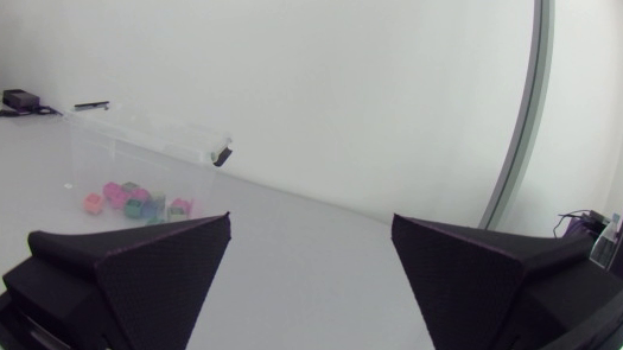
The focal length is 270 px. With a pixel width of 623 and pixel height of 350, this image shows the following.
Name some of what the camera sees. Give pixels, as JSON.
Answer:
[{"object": "container", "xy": [154, 141]}]

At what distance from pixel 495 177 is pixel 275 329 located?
88.4 cm

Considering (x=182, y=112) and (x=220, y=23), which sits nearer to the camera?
(x=220, y=23)

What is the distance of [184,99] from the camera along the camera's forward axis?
2.359 feet

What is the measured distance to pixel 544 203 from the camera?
853 mm

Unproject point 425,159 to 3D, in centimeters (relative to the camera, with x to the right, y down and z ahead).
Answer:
(35.3, -4.3, 78.6)

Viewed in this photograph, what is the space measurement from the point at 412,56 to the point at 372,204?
467mm

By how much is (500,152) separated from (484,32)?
42.0 cm

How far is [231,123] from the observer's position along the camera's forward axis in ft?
2.441

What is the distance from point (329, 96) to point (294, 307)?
0.558 metres

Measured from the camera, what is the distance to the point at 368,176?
2.609 ft

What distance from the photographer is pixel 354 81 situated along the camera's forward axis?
0.717 meters

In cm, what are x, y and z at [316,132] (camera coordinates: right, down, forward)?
(1.3, -12.0, 75.6)

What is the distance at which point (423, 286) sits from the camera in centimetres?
7.8

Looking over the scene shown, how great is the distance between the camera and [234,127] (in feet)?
2.451

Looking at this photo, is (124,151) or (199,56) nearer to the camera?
(124,151)

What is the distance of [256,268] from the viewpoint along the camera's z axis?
420mm

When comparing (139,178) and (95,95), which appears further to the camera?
(95,95)
